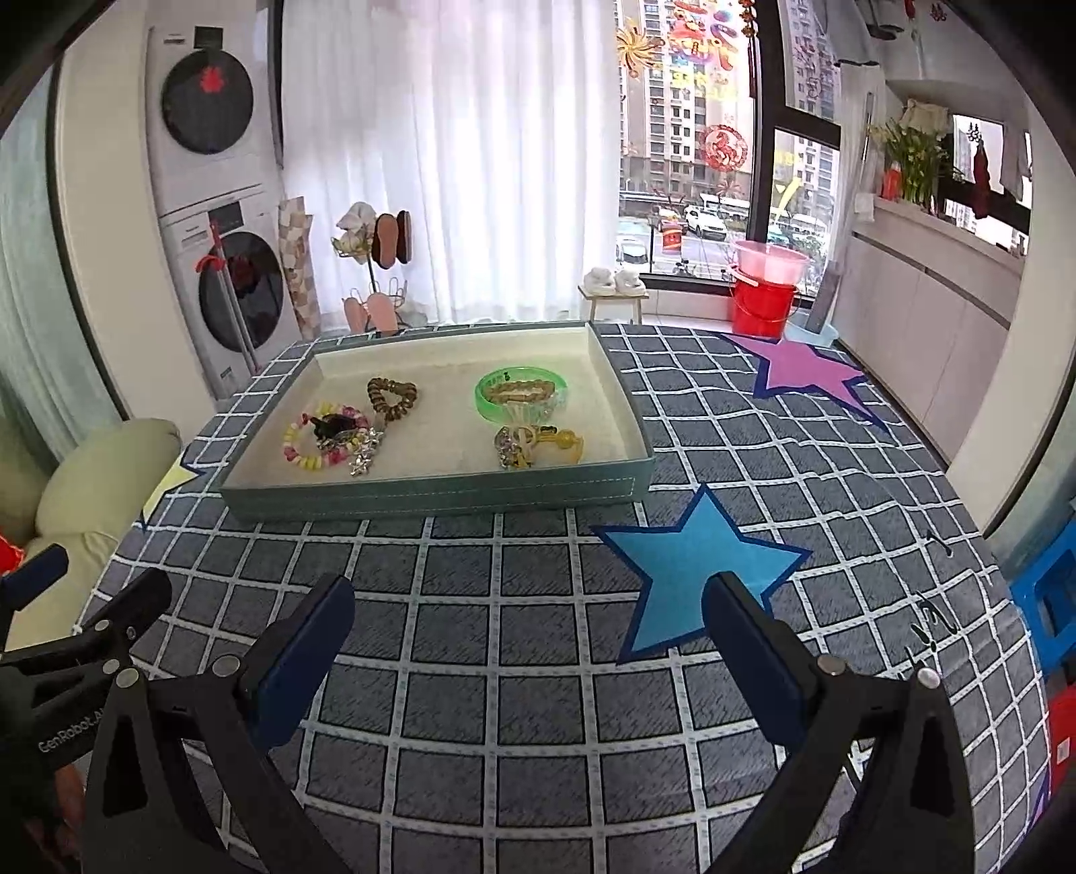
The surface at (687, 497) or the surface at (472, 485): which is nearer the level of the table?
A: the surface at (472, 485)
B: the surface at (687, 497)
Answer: B
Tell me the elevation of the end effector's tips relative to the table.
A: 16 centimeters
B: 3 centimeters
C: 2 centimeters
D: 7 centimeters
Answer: D
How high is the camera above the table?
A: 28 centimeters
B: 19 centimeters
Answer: B
